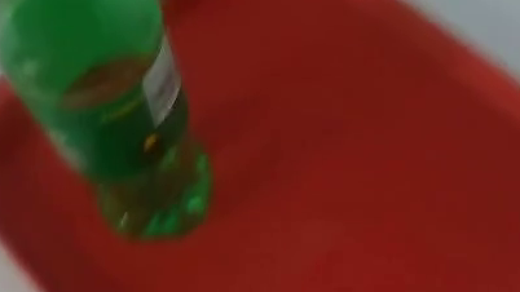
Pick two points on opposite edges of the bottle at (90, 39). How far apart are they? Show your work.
True size ≈ 5.8 cm
Edge pixels: (0, 66), (161, 18)
Size in the image = √((161 − 0)² + (66 − 18)²) = 168 px
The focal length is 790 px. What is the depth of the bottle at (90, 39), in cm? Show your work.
Distance from the camera = focal length × true size ÷ size in the image = 790 × 5.8 ÷ 168 = 27.3 cm
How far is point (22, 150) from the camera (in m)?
0.453
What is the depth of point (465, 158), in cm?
40.6
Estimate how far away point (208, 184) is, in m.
0.412
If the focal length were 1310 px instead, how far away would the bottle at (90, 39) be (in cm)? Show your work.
Distance from the camera = focal length × true size ÷ size in the image = 1310 × 5.8 ÷ 168 = 45.2 cm
